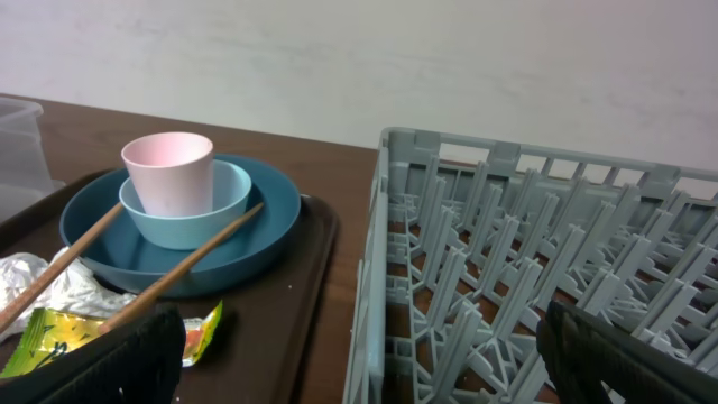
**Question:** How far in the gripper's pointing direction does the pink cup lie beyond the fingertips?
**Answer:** Estimated 26.2 centimetres.

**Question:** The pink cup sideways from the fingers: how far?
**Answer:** Something like 17.7 centimetres to the left.

